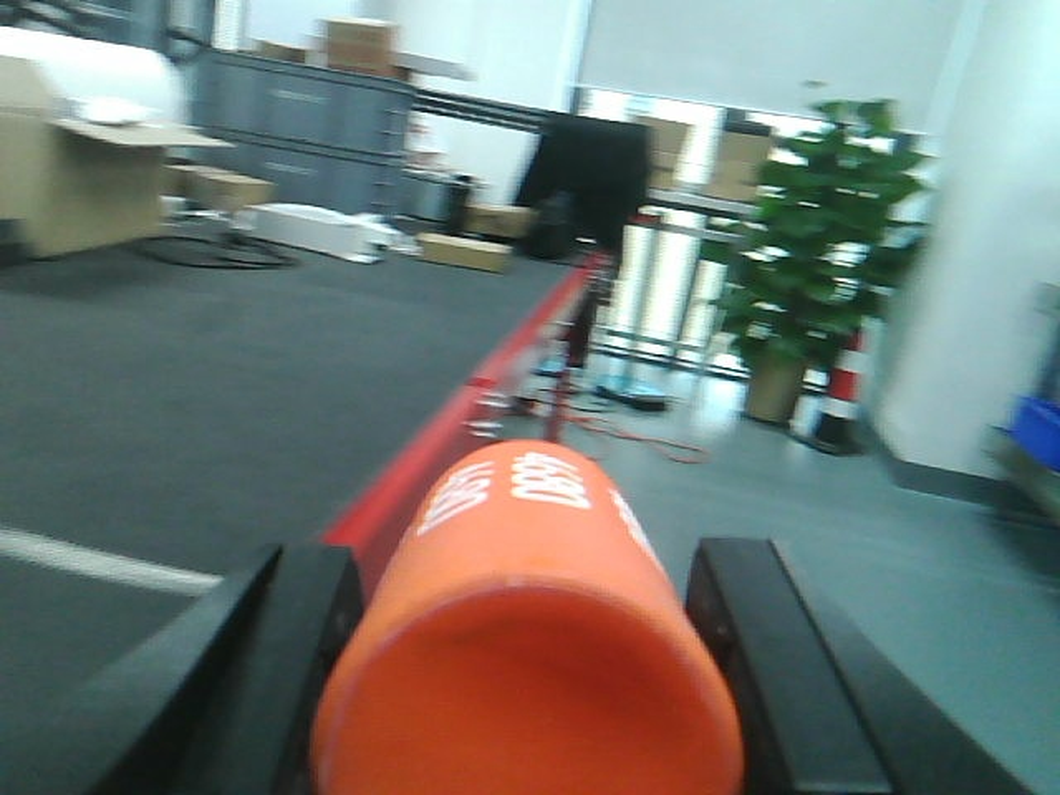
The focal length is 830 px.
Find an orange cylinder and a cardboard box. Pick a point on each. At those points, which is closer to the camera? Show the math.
Orange cylinder: pixel (524, 658), depth ≈ 9.9 cm
Cardboard box: pixel (443, 249), depth ≈ 221.0 cm
Comparison: 9.9 < 221.0
Closer: orange cylinder
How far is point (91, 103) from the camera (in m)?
1.890
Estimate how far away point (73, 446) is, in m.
0.827
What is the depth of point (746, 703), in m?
0.089
